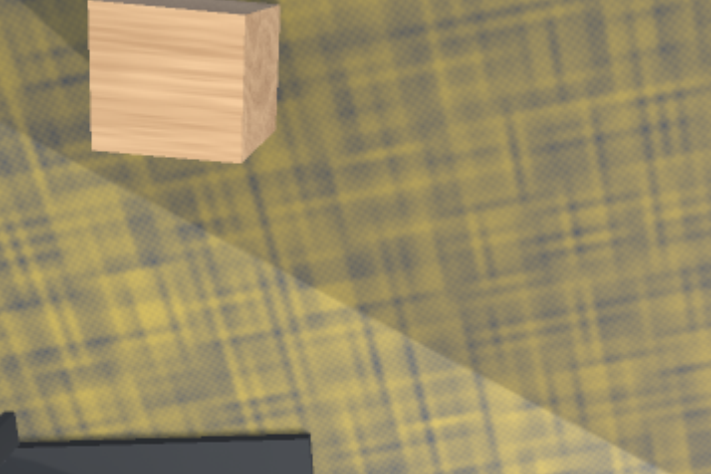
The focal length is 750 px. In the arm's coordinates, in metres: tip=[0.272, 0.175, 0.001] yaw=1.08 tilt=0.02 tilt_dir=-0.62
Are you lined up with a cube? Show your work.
Cube: pixel (182, 76)
Where the gripper would land: (451, 195)
Offset right in the picture ≈ -0.053 m
Offset up in the picture ≈ 0.035 m
Picture right, in the arm's axes = (cos(yaw), sin(yaw)) = (cos(1.08), sin(1.08)) = (0.471, 0.882)
Picture up, in the arm's axes = (-sin(yaw), cos(yaw)) = (-0.882, 0.471)
Move = offset right × picture right + offset up × picture up = -0.053 × (0.471, 0.882) + 0.035 × (-0.882, 0.471) = (-0.056, -0.030) m
New position = tip + move = (0.272, 0.175) + (-0.056, -0.030) = (0.216, 0.145) m
Length of the move = √((-0.056)² + (-0.030)²) = 0.064 m
Lined up (within 0.02 m)? 0.064 ≥ 0.02, so no
